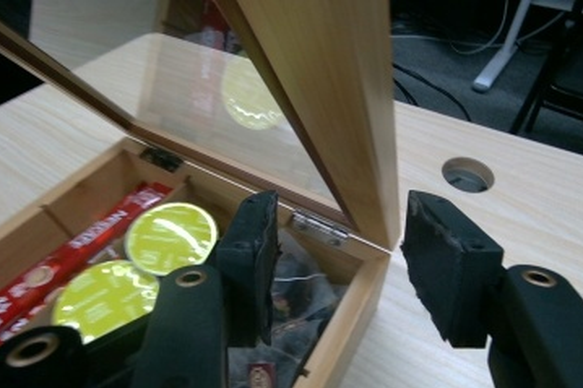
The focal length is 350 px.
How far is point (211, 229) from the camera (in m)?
0.227
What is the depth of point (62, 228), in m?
0.253
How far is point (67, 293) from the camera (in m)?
0.192
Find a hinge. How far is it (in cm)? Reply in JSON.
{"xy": [315, 228], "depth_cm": 21.9}
